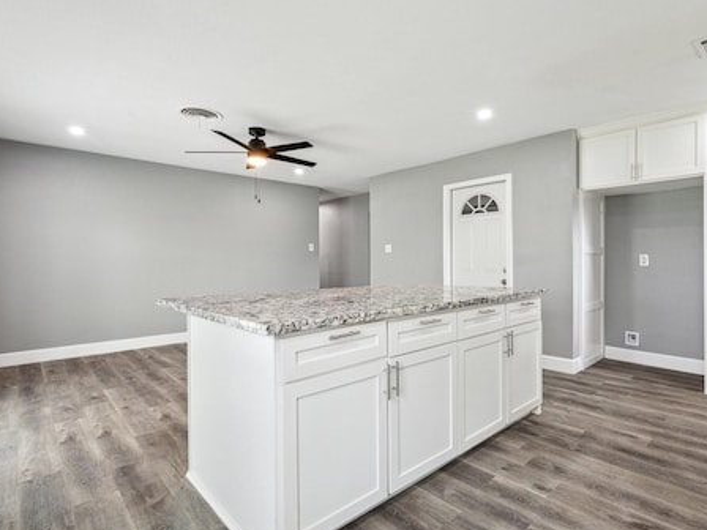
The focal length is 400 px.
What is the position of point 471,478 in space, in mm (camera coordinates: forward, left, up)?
(2089, -620, -1116)

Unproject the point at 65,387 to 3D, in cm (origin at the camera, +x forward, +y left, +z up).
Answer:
(372, 258, -110)

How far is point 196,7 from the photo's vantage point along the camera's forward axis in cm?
202

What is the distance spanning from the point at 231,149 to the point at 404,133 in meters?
2.01

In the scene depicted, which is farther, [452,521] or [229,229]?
[229,229]

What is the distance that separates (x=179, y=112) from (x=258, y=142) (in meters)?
0.70

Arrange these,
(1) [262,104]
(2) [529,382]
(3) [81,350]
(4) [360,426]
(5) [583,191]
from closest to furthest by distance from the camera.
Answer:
(4) [360,426]
(2) [529,382]
(1) [262,104]
(5) [583,191]
(3) [81,350]

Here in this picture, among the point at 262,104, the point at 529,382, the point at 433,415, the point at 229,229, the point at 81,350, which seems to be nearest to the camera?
the point at 433,415

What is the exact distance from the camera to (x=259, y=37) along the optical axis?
2.29 meters

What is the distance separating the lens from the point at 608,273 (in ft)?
14.3

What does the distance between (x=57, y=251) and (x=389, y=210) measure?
162 inches

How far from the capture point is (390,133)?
4042 millimetres

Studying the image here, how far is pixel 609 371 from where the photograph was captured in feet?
12.8

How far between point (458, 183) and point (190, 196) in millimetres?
3646

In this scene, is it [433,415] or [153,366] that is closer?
[433,415]

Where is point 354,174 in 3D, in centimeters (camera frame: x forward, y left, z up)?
(594, -3, 136)

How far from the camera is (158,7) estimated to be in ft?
6.66

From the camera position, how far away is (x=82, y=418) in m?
3.00

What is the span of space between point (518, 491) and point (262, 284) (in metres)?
5.10

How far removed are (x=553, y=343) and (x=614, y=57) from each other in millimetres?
2652

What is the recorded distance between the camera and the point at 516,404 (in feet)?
8.61

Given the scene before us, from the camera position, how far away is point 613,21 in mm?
2056
